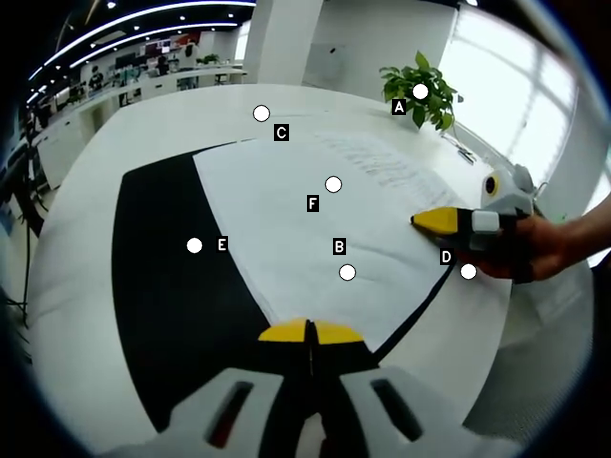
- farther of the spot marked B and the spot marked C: spot marked C
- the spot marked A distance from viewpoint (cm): 59.9
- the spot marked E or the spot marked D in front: spot marked E
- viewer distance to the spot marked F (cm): 23.2
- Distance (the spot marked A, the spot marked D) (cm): 80.0
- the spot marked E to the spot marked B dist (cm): 12.6
